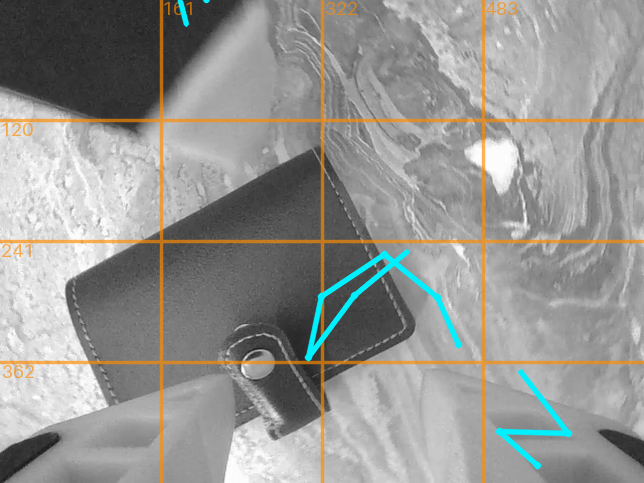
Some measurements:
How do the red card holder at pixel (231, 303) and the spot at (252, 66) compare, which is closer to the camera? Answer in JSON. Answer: {"estimate": "spot at (252, 66)"}
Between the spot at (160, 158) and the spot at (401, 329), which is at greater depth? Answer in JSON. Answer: {"estimate": "spot at (160, 158)"}
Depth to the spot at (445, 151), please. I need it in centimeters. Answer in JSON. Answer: {"estimate_cm": 15.1}
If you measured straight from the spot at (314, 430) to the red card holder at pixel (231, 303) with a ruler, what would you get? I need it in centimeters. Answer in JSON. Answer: {"estimate_cm": 5.6}
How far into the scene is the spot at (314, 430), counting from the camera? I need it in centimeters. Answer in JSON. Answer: {"estimate_cm": 14.2}
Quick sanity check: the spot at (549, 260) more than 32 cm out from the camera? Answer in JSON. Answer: {"estimate": false}
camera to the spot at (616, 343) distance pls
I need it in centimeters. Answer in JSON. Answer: {"estimate_cm": 13.6}
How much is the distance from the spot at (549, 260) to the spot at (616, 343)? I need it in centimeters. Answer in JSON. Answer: {"estimate_cm": 3.6}
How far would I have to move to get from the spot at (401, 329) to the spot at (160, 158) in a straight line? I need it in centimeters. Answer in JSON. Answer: {"estimate_cm": 11.8}
